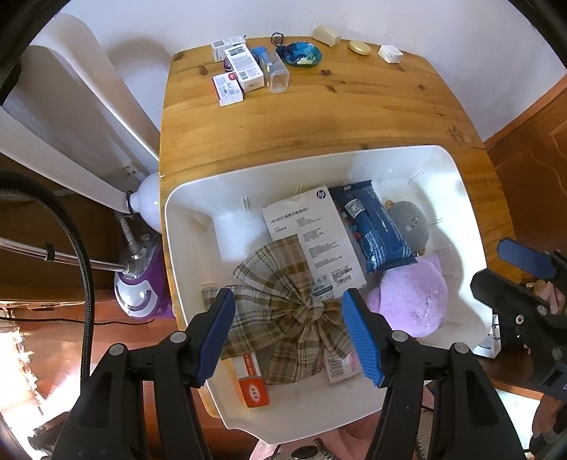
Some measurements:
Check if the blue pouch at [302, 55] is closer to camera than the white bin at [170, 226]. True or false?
False.
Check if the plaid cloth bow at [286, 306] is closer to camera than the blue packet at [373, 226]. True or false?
True.
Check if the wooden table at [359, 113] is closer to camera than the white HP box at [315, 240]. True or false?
False.
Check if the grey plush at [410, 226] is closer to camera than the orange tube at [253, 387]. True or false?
False.
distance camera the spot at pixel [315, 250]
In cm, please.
21.8 centimetres.
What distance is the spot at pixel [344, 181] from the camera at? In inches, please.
9.4 inches.
